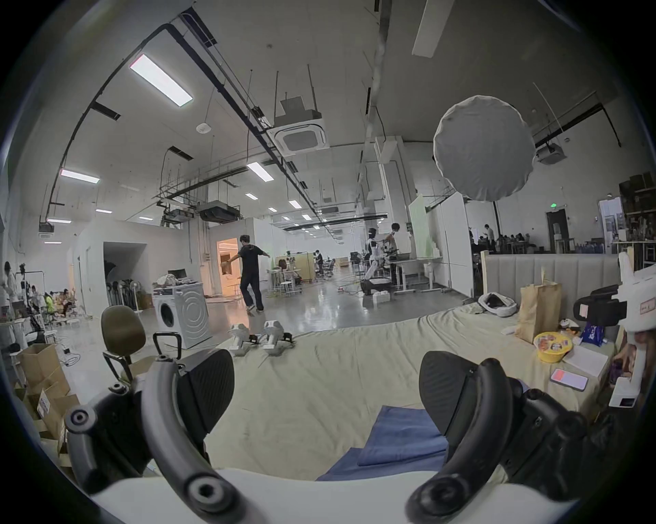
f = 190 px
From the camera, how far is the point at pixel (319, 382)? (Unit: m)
0.65
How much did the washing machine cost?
Can't tell the washing machine's price from a photo.
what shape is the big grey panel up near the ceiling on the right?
Roughly round
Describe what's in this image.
A fisheye view of a large open indoor workspace, with black gripper parts in the foreground over a bed with a pale sheet and a folded blue cloth, and a washing machine, chairs and people further back.
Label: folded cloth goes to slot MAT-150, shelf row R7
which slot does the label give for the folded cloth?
Slot MAT-150
